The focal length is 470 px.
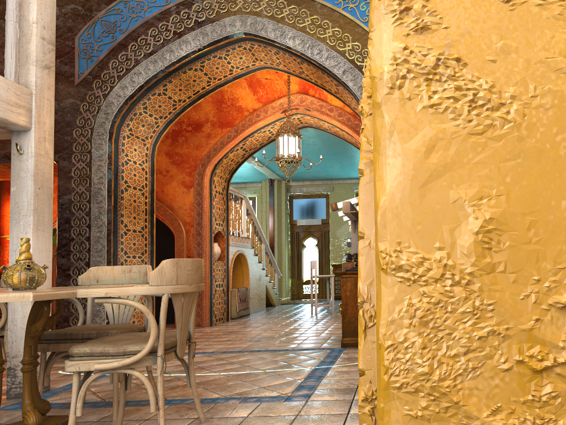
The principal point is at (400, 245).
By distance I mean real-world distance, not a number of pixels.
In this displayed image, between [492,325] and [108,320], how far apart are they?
7125mm

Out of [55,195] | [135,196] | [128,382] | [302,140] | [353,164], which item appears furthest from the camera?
[353,164]

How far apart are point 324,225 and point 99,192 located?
1136 cm

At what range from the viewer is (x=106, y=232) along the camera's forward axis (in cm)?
640

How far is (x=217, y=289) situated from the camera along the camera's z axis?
1010 centimetres

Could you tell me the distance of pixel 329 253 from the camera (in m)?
17.6

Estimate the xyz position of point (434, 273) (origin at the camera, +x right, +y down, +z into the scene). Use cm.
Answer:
(5, 3, 60)

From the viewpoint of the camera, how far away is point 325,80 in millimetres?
7068

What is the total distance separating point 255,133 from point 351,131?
210 centimetres

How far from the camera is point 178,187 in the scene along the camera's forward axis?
9751mm

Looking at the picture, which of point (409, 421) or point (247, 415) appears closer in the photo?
point (409, 421)

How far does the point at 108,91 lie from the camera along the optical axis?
659 centimetres

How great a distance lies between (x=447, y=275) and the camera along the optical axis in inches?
23.6

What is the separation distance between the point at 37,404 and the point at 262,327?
6104mm

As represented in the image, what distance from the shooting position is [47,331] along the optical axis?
3.58 metres

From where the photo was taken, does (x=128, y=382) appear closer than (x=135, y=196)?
Yes

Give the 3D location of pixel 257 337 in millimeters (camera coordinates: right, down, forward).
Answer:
(-2279, 1505, 7793)

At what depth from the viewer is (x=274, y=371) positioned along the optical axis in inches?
200

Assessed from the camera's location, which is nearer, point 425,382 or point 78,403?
point 425,382

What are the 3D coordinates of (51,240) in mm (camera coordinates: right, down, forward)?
(-3363, -57, 4590)

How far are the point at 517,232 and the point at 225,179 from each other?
10.9 metres

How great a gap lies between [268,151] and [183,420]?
10.7 meters

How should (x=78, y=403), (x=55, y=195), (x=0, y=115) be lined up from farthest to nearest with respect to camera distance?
(x=55, y=195) > (x=0, y=115) > (x=78, y=403)
